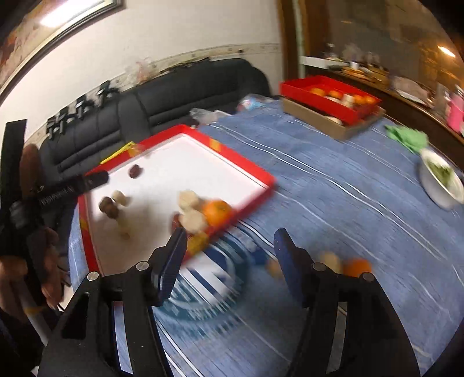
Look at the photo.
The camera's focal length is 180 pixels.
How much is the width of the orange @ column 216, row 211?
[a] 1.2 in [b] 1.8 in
a
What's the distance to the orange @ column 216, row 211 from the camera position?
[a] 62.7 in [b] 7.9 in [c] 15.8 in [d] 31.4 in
b
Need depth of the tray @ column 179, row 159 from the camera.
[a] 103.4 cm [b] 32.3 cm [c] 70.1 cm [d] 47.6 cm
b
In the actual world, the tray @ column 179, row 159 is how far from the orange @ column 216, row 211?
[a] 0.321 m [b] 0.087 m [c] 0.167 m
c
